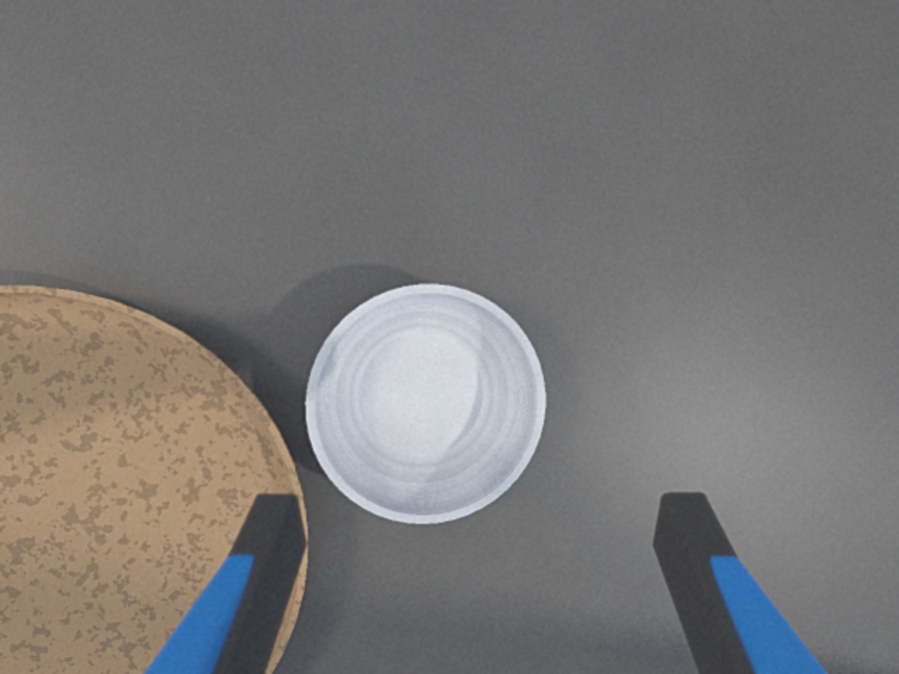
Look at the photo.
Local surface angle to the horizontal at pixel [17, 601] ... 0 degrees
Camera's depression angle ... 80 degrees
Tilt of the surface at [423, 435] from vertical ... 90 degrees
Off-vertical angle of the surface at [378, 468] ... 47 degrees
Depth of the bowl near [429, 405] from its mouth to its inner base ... 2.2 cm
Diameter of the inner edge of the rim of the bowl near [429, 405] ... 7.7 cm
